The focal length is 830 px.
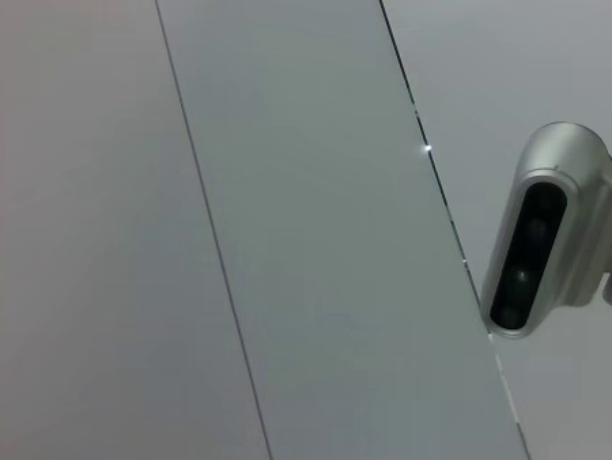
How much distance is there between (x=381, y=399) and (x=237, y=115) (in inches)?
11.13

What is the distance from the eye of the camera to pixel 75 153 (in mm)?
559

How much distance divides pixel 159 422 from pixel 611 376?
0.496m

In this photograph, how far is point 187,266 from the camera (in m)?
0.608

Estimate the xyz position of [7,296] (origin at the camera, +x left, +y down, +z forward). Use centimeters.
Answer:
(17.9, 4.0, 49.1)

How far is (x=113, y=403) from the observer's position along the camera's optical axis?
20.80 inches

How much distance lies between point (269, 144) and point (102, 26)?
0.587ft

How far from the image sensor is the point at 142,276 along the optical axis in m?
0.574

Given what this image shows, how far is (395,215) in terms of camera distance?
2.694 feet

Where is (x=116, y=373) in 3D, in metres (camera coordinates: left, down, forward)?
(0.123, 0.093, 0.536)

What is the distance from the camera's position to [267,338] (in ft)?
2.174

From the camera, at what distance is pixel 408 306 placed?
31.85 inches

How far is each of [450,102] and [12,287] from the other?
489 millimetres

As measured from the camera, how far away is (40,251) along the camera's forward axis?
0.516 m

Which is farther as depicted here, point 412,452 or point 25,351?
point 412,452

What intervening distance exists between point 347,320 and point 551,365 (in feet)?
0.859

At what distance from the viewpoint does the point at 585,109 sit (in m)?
0.758

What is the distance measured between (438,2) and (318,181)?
22.3 cm

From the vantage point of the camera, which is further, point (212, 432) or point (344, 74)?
point (344, 74)

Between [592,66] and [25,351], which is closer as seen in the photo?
[25,351]

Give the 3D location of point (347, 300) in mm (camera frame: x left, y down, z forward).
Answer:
(-37, 63, 746)
